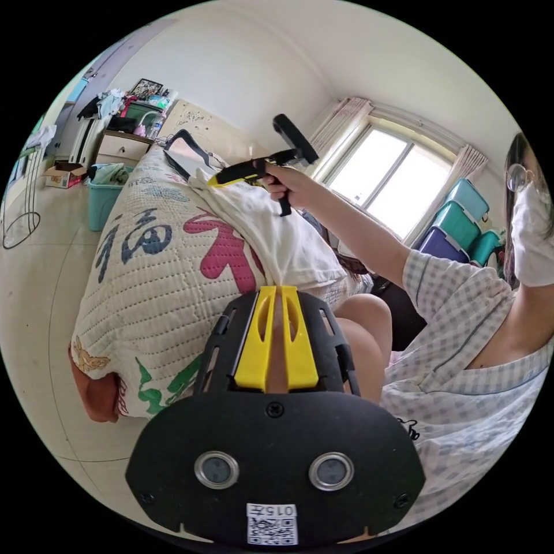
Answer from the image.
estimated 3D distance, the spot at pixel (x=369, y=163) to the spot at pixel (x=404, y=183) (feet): 2
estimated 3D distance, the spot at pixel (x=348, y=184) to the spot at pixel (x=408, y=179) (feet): 3
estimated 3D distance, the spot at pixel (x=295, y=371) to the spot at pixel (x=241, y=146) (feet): 9
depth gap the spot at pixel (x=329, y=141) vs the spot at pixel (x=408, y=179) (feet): 1
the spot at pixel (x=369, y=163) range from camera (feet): 6
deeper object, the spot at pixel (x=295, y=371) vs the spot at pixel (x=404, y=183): spot at pixel (x=404, y=183)
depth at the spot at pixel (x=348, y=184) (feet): 7
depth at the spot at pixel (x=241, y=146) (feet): 6
